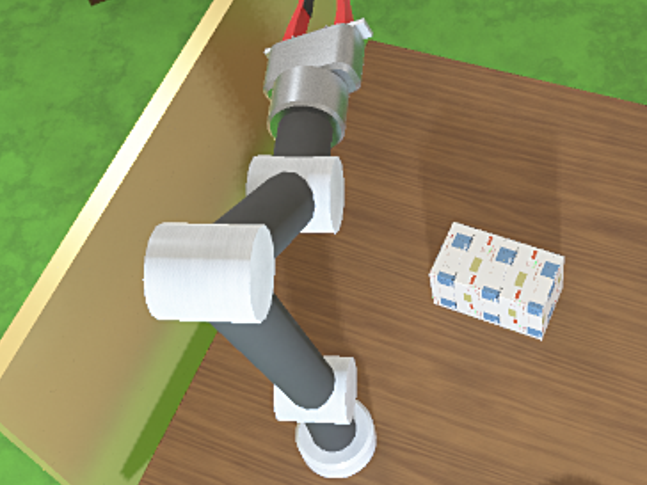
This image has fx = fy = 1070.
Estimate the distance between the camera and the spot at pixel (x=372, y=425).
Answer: It's about 112.1 cm away.
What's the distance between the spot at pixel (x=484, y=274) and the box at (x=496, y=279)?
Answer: That's roughly 1.5 cm.
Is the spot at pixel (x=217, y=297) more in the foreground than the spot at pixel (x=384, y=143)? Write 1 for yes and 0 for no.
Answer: 1
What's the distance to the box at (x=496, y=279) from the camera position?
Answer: Around 113.6 cm.
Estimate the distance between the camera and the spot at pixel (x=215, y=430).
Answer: Somewhere near 118.1 cm.
